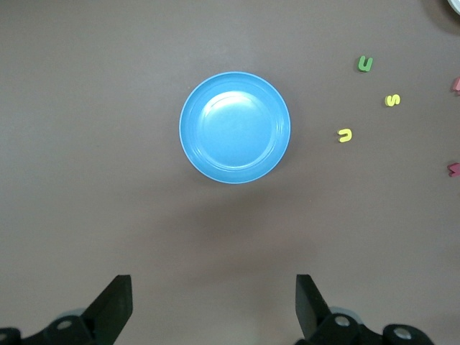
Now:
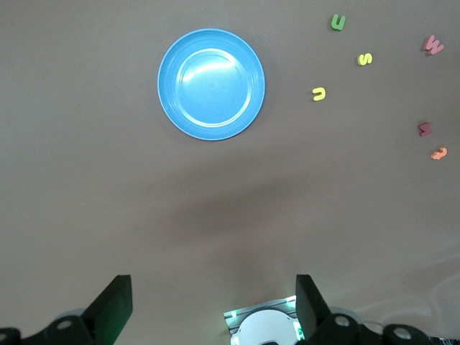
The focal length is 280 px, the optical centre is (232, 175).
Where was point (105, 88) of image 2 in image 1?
[124, 129]
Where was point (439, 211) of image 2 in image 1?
out of view
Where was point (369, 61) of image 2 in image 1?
[397, 102]
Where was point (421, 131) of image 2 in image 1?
[451, 172]
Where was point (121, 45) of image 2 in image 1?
[141, 87]
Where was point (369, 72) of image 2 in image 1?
[397, 113]
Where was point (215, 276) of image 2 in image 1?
[234, 321]
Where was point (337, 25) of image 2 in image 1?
[364, 67]
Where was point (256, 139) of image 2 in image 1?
[279, 181]
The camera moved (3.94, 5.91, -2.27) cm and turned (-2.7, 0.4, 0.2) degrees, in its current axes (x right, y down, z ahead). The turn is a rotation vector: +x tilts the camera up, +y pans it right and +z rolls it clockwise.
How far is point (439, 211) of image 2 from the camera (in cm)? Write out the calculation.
In image 1: out of view, so can't triangulate
Estimated depth ≈ 63.9 cm
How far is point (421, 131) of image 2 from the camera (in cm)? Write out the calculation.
In image 1: (451, 172)
Lens distortion: small
Without the rotation = (451, 172) rotated by (2.7, -0.4, -0.2) degrees = (448, 158)
Parallax in x = 448 − 421 = 27 px
Pixels from centre = 448 − 232 = 216 px
Depth = (focal length × move right − pixels from centre × move ahead) / parallax = (280 × 3.94 − 216 × (-2.27)) / 27 = (1103.2 − (-490.32)) / 27 = 1593.52 / 27 = 59.0 cm
